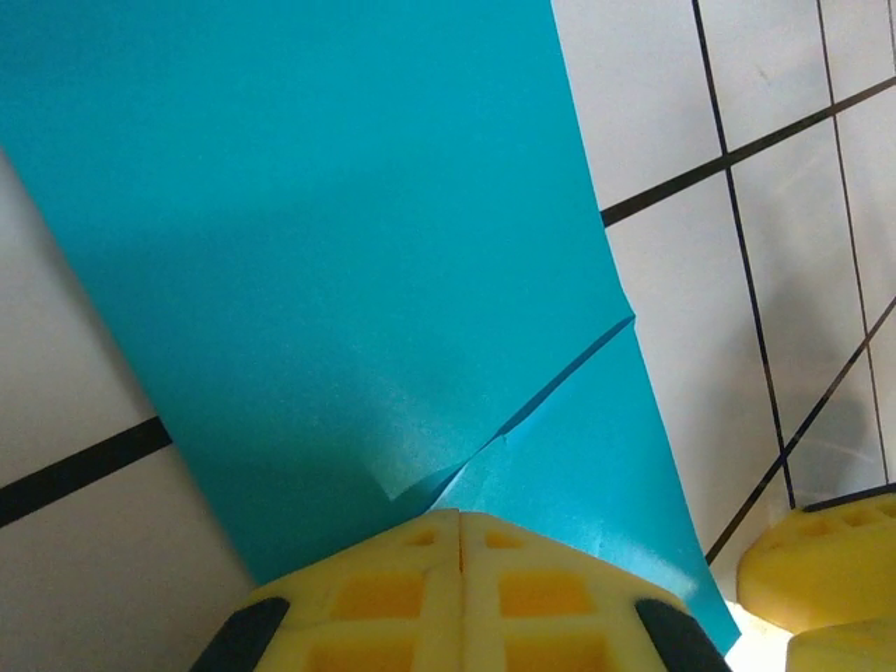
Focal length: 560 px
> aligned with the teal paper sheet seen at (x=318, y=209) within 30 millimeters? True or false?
false
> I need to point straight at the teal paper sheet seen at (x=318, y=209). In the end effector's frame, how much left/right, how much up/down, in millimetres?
left by 20 millimeters, then up by 53 millimeters
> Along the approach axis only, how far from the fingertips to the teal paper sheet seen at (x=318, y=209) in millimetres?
around 14 millimeters
